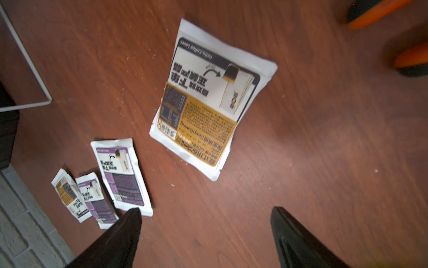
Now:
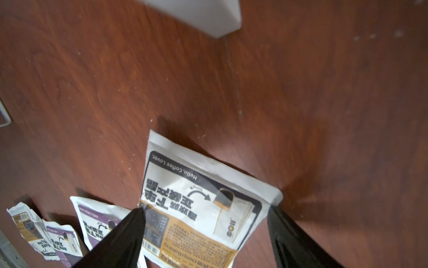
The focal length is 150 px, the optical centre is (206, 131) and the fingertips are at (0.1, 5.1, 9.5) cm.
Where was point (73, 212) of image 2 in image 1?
[94, 162]
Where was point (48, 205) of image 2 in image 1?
[78, 167]
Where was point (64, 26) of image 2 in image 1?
[77, 16]
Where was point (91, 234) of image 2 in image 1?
[106, 169]
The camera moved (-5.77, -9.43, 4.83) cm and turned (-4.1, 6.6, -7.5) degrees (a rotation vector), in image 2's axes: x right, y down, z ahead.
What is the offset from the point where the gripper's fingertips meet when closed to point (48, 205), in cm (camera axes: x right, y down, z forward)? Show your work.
Match in image 1: (78, 167)
Lens distortion: small
With the camera's turn undone = (78, 167) rotated by (4.1, -6.6, 7.5) degrees = (43, 139)
Disparity in y = 139 - 205 = -66 px
Pixels from centre = 139 - 131 = 8 px
Depth = (focal length * move down - pixels from centre * move ahead) / disparity = (150 * (-9.43) - 8 * 4.83) / (-66) = (-1414.5 - 38.64) / (-66) = -1453.14 / (-66) = 22.0 cm
Right of the camera ~ -23.2 cm
Down from the camera ~ 10.2 cm
From the fingertips = (right, down, depth) - fingertips = (-23.2, 10.2, 22.0) - (0.1, 5.1, 9.5) = (-23.3, 5.1, 12.5) cm
Would the fingertips close on that exact spot? no
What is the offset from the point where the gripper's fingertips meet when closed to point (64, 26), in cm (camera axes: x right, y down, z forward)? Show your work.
Match in image 1: (77, 16)
Lens distortion: small, but non-square pixels can throw off triangulation
Depth by eye ~ 10.6 cm
Right of the camera ~ -10.1 cm
Down from the camera ~ -6.9 cm
From the fingertips = (right, down, depth) - fingertips = (-10.1, -6.9, 10.6) - (0.1, 5.1, 9.5) = (-10.2, -12.0, 1.1) cm
Would the fingertips close on that exact spot? no
